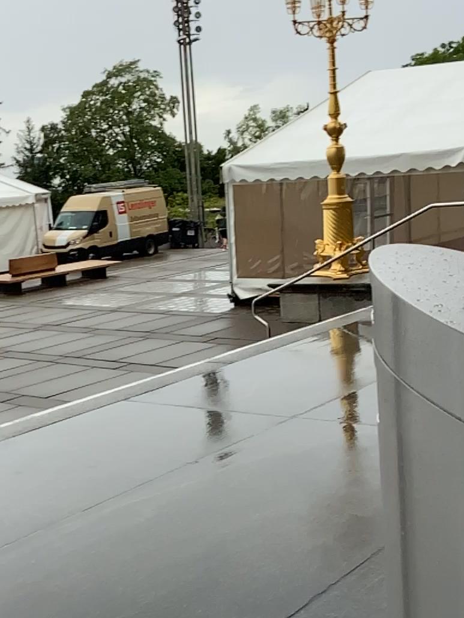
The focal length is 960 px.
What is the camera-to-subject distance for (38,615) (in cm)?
320

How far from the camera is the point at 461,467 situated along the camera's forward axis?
4.95ft

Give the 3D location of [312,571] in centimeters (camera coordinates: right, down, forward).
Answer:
(29, 95, 344)

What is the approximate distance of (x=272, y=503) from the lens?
13.6 ft

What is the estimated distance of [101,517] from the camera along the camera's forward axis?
4058 millimetres

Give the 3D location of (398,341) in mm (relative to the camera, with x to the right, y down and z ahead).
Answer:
(269, 54, 1568)

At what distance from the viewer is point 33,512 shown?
13.4 feet

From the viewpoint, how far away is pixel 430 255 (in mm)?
1832

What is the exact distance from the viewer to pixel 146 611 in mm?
3198

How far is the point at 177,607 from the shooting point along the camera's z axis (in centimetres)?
322

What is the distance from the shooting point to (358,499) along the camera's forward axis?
4.13 m
